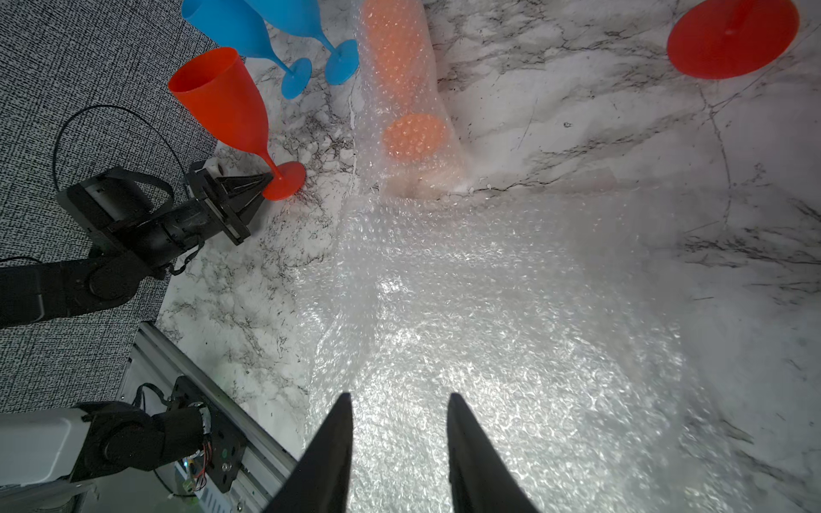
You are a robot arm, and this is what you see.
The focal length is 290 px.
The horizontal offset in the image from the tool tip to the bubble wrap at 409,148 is 0.7 cm right.
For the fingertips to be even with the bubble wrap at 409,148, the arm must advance 24.1 cm.
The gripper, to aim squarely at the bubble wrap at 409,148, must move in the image up.
